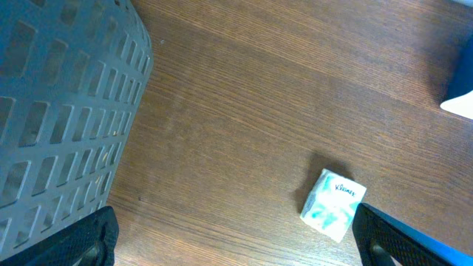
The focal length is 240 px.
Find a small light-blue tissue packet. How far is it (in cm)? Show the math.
Location: (337, 193)
Endpoints: (318, 231), (345, 178)
Apparent size = sqrt((345 - 318)**2 + (231 - 178)**2) = 59 px
Physical size ~ 7.3 cm
Distance = focal length * physical size / apparent size = 240 * 7.3 / 59 = 29.7 cm
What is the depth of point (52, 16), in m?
0.125
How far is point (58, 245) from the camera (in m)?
0.067
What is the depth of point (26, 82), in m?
0.121
